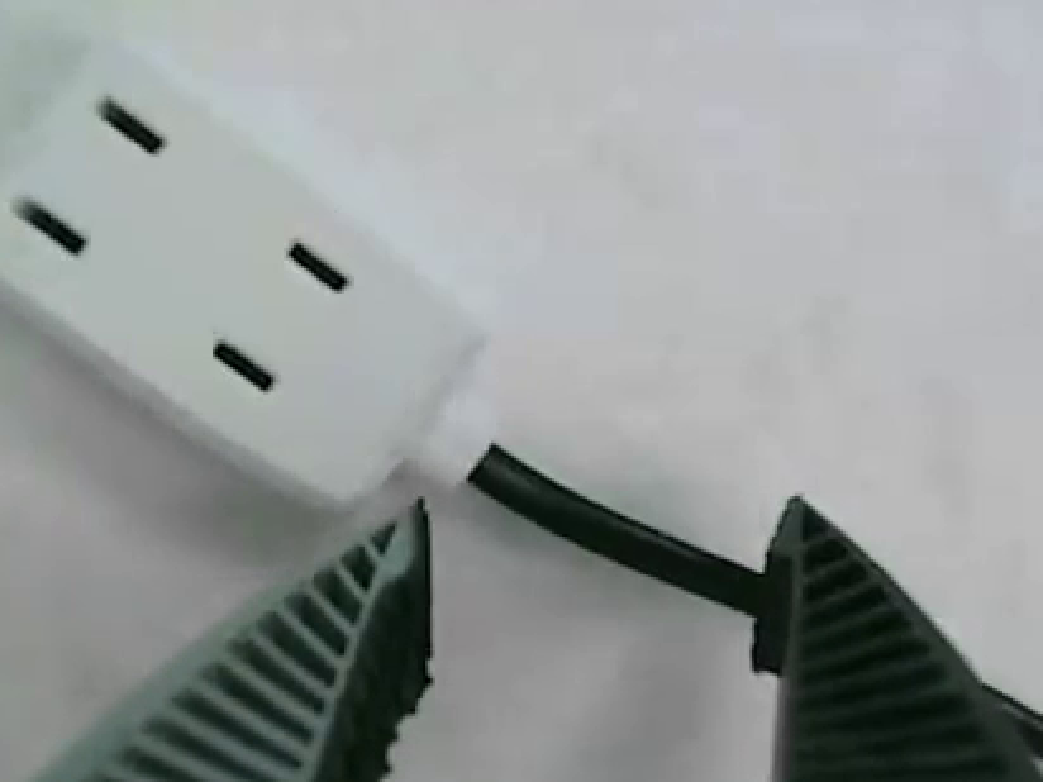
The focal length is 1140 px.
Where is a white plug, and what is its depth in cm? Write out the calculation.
Pixel: (168, 234)
Endpoints: (35, 136), (467, 467)
Span in pixels = sqrt((467 - 35)^2 + (467 - 136)^2) = 544 px
Real span ≈ 5.7 cm
Distance from the camera = focal length * real span / span in pixels = 1140 * 5.7 / 544 = 11.9 cm
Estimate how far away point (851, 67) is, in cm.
14.3
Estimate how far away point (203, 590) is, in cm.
13.3
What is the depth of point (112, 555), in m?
0.132
